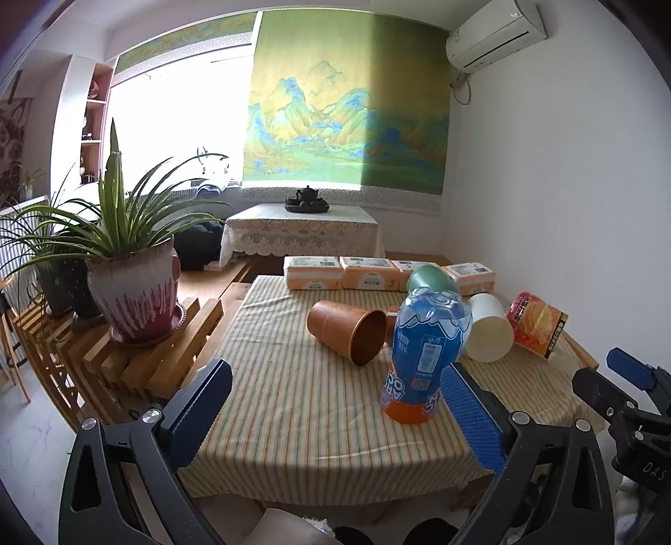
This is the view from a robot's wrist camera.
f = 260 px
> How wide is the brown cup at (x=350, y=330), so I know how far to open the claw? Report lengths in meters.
0.059 m.
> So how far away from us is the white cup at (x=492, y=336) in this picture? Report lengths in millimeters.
297 mm.
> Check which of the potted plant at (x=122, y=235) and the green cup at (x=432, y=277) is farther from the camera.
The green cup.
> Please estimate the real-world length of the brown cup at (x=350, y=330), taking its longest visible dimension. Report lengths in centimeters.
10.1 cm.
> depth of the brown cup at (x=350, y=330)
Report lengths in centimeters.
27.7 cm.
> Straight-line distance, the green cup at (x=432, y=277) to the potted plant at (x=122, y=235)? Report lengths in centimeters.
48.4 cm.
